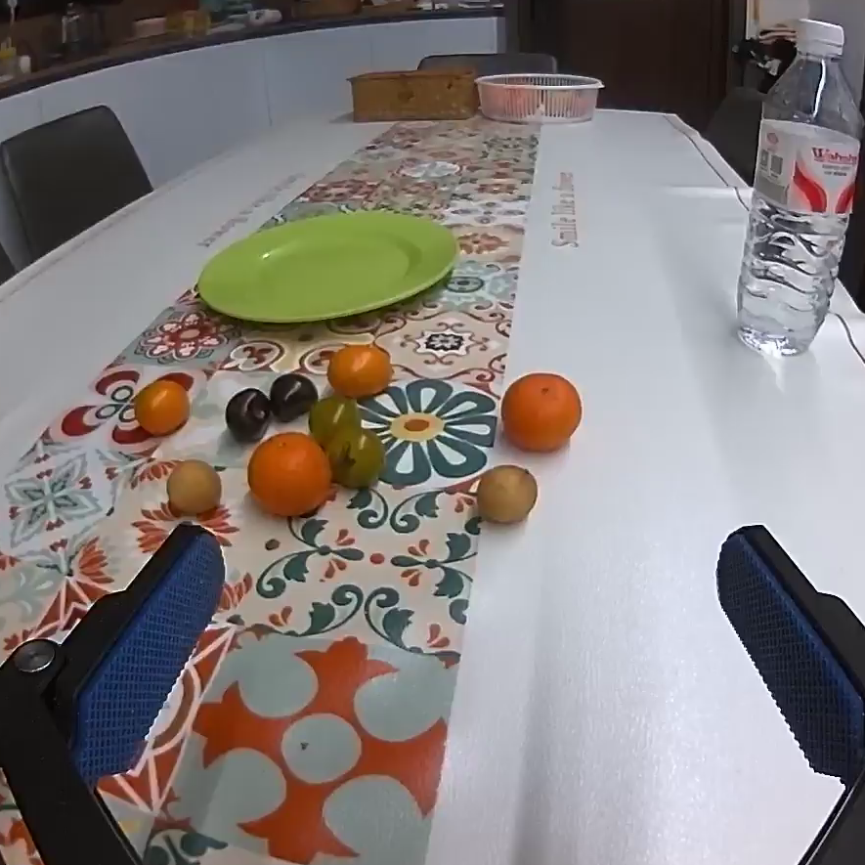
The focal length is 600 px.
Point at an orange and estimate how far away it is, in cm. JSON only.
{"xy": [540, 410], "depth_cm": 29.1}
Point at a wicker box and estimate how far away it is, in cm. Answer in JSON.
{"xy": [383, 97], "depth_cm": 116.0}
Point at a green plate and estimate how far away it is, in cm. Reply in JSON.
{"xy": [328, 264], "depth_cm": 51.2}
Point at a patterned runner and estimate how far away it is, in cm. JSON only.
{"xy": [280, 798], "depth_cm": 15.2}
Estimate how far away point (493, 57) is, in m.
1.406
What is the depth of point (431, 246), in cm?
50.9
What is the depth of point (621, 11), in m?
2.178
